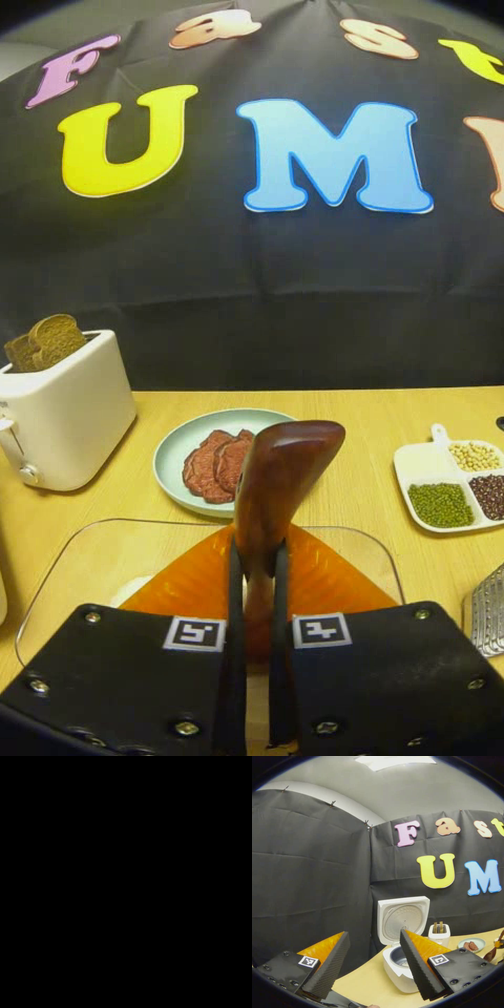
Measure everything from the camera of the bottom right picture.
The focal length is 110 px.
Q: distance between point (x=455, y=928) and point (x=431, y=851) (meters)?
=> About 0.833 m
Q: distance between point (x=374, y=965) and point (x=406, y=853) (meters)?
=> About 1.101 m
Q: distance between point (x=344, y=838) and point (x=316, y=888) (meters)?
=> About 0.631 m
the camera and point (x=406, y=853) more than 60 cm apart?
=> Yep
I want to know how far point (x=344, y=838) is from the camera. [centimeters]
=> About 100.5 cm
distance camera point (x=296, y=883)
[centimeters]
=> About 58.6 cm
